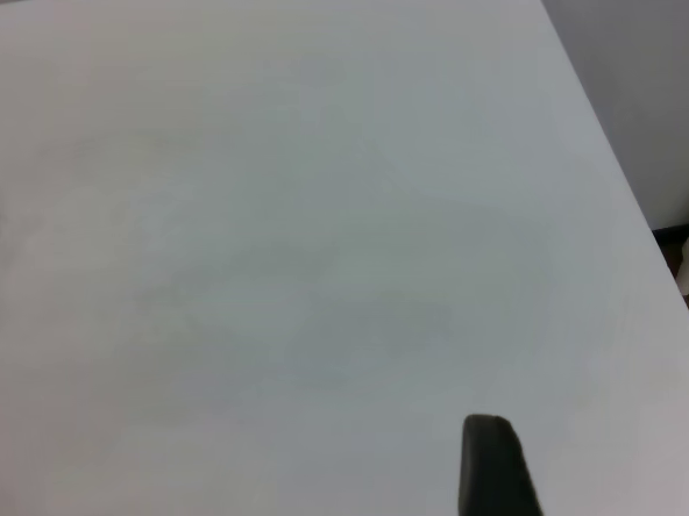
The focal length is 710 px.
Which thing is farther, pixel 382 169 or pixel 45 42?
pixel 45 42

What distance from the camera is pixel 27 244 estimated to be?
551mm

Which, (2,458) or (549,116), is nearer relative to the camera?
(2,458)

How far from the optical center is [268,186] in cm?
57.9

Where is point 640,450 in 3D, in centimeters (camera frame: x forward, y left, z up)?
(47.0, -19.6, -12.8)

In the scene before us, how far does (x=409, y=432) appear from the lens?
47.6cm

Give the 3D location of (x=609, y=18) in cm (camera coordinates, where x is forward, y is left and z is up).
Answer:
(98.1, -36.1, 32.8)

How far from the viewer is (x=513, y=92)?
0.629 meters

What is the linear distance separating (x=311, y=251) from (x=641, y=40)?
72.8cm

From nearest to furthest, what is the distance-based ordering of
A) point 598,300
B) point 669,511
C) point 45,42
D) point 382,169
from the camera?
point 669,511
point 598,300
point 382,169
point 45,42

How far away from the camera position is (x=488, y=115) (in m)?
0.616

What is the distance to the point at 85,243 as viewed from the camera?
0.552 metres

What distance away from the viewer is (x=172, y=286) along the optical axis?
53.3cm

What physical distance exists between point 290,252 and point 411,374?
13.4cm

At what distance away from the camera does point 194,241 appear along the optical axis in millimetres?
553

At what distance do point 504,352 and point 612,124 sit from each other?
822 millimetres

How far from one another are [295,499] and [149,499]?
9.3cm

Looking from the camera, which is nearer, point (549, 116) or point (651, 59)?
point (549, 116)

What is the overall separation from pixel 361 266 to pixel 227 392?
0.138 meters

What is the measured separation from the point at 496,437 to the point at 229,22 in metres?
0.628

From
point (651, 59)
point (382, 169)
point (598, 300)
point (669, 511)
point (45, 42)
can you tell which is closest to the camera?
point (669, 511)

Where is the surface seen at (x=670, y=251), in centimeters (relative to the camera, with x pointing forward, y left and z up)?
(163.1, -74.5, 1.4)

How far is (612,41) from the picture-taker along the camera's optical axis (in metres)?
1.022
